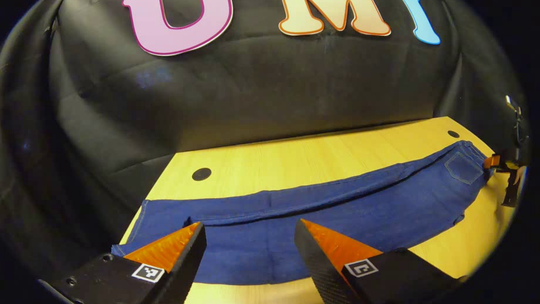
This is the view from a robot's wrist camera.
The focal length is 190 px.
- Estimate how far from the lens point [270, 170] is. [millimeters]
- 456 millimeters
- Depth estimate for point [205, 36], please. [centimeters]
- 34.0 centimeters
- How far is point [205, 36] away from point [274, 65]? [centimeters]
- 18.5 centimeters
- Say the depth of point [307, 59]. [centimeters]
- 40.5 centimeters
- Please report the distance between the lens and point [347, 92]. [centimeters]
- 46.9 centimeters
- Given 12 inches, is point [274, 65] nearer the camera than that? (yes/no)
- no
